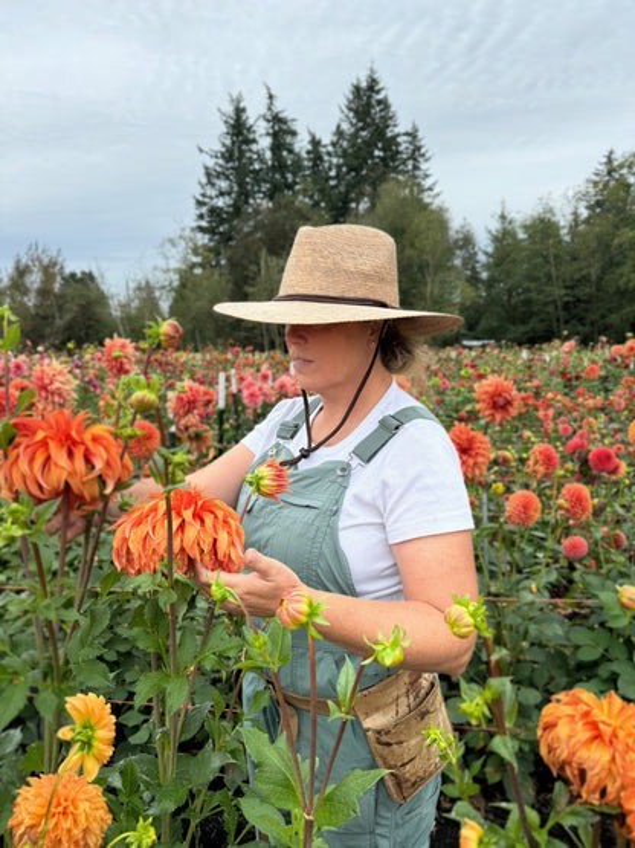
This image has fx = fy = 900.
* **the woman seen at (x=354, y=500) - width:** 0.4 meters
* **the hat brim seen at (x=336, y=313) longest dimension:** 0.4 meters
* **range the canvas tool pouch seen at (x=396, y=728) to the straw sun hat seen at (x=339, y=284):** 0.7 meters
